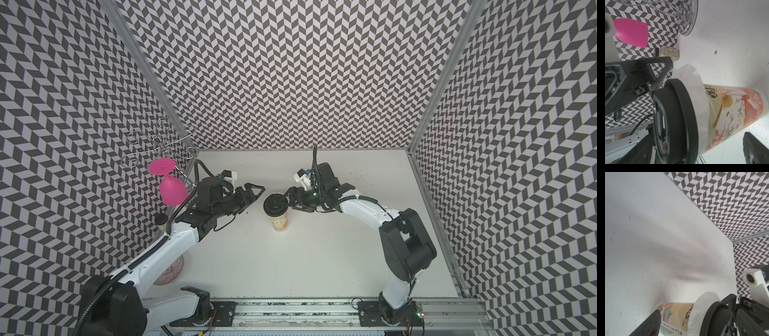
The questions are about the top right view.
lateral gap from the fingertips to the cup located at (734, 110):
Right by 52 mm
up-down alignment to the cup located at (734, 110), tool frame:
Up by 9 mm
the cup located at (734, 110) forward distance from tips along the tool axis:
26 mm
